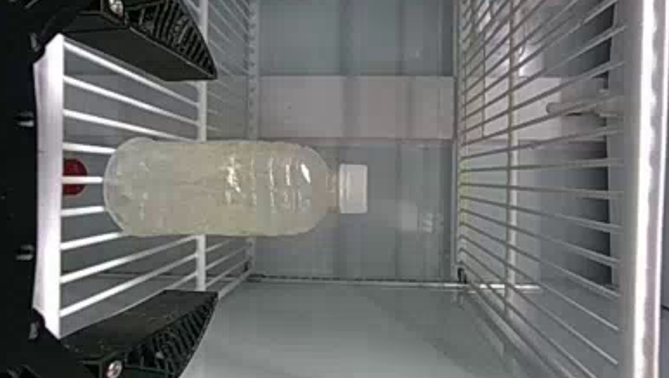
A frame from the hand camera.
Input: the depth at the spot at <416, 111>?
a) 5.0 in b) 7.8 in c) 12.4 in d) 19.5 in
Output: d)
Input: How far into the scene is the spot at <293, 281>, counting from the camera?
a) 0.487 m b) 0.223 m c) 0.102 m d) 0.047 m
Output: a)
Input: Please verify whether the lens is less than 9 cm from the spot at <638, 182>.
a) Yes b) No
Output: b)
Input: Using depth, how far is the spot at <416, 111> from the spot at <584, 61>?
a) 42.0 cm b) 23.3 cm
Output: b)
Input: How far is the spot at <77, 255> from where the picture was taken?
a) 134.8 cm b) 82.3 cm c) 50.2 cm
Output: c)
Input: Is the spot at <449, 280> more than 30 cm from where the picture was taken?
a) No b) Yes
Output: b)
